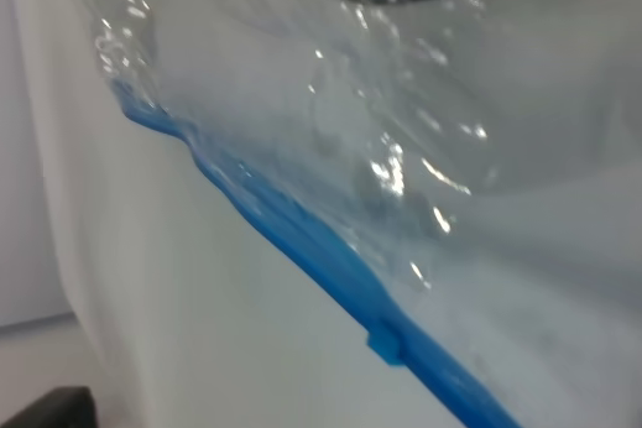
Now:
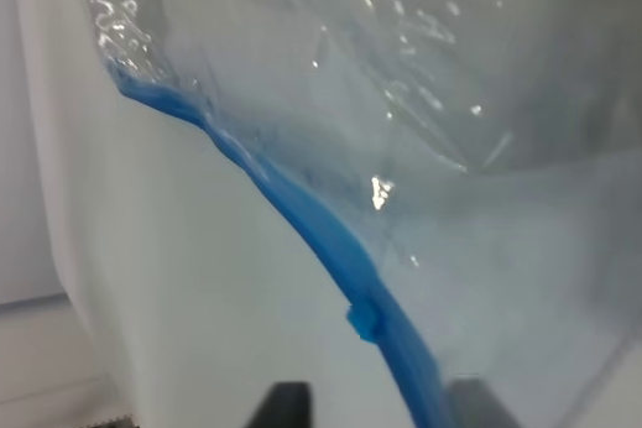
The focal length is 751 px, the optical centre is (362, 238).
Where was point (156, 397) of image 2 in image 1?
[165, 411]
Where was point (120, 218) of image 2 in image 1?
[124, 233]
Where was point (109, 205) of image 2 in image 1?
[113, 221]
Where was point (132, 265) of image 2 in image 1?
[138, 279]
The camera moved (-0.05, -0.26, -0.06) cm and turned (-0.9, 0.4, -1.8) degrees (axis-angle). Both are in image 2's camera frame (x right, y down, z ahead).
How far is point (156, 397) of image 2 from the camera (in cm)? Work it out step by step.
Same point in image 1: (165, 411)
Lens distortion: small
Corrected for the turn = (165, 411) rotated by (0.9, -0.4, 1.8) degrees = (155, 393)
Shift in y = 393 - 397 = -4 px, too small to triangulate
Depth ~ 45.5 cm
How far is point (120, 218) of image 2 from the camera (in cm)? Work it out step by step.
Same point in image 1: (124, 233)
Lens distortion: small
Corrected for the turn = (124, 233) rotated by (0.9, -0.4, 1.8) degrees = (119, 214)
Shift in y = 214 - 218 = -4 px, too small to triangulate
Depth ~ 45.1 cm
